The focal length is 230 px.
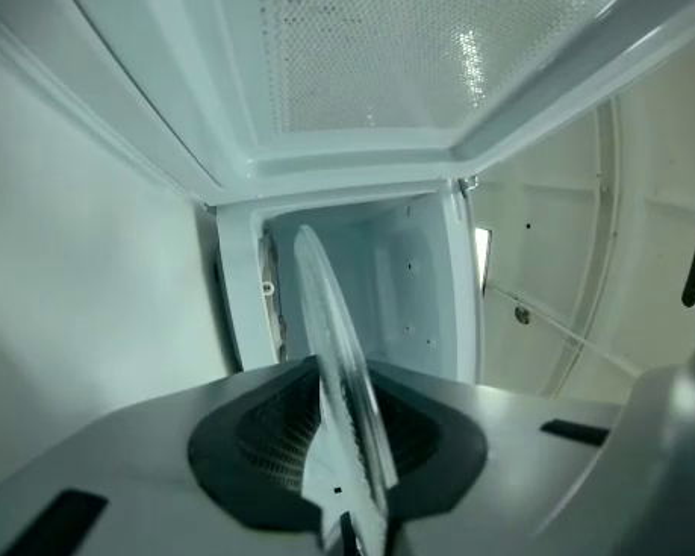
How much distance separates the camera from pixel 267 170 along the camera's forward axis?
0.427 ft

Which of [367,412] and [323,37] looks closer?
[323,37]

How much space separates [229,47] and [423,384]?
0.455 ft

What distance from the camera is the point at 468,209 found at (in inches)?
8.21

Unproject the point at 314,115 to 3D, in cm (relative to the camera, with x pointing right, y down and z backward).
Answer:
(-1.6, -7.9, -9.4)

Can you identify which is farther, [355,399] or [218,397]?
[355,399]

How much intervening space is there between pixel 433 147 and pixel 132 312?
0.684 feet

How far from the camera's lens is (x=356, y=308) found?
0.446 metres

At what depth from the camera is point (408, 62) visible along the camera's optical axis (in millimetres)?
67

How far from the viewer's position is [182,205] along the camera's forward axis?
140 mm

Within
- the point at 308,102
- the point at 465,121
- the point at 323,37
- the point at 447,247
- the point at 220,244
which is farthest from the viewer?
the point at 447,247

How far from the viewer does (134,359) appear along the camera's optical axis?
9.2 centimetres

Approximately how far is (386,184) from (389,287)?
8.97 inches

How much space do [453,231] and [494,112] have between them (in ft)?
0.391

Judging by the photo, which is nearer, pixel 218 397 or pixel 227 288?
pixel 218 397

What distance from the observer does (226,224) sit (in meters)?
0.163

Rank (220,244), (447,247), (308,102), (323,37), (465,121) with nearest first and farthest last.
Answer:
(323,37)
(308,102)
(465,121)
(220,244)
(447,247)

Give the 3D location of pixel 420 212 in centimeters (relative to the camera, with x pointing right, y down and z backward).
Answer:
(8.1, -7.0, -24.0)

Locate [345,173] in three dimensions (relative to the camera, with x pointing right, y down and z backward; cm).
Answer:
(0.0, -7.4, -15.2)

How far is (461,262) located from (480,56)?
0.178 meters

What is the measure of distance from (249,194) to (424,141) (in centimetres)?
13.0

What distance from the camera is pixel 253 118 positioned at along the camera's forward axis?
0.284 ft

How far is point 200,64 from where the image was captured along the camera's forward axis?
48mm
